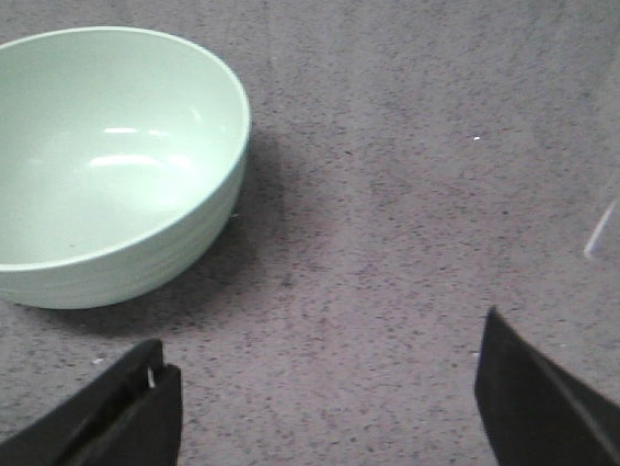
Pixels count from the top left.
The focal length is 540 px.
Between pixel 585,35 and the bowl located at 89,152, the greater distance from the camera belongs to pixel 585,35.
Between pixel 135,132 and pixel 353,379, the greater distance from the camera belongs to pixel 135,132.
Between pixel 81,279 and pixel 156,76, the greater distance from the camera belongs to pixel 156,76.
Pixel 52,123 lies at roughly thirty-seven centimetres from the camera.
